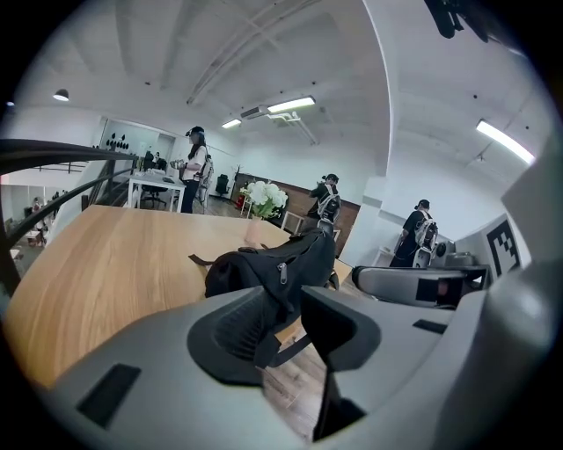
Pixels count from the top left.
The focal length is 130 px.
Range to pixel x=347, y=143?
Approximately 287 centimetres.
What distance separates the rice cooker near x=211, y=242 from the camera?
I can't spot any rice cooker.
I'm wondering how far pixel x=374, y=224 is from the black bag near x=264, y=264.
That's roughly 298 centimetres.
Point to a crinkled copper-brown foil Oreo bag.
No crinkled copper-brown foil Oreo bag in view, so I can't say.
